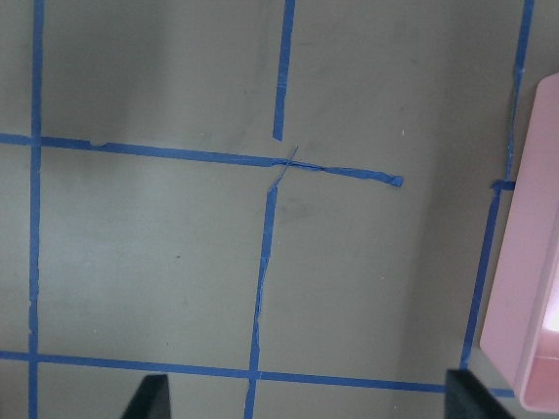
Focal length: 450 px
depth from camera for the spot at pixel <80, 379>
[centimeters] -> Approx. 49.4 centimetres.
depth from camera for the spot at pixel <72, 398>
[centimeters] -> Approx. 49.7 centimetres.
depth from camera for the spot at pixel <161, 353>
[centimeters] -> Approx. 49.4 centimetres.
